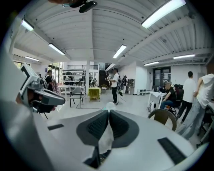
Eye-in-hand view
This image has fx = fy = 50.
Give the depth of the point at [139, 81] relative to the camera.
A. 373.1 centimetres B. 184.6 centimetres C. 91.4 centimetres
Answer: A.
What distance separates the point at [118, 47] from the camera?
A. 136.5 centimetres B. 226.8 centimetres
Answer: B.
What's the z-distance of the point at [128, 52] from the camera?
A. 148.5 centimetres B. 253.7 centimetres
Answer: B.
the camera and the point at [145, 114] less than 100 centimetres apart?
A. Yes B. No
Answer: B.
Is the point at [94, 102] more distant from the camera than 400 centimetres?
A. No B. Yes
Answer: A.
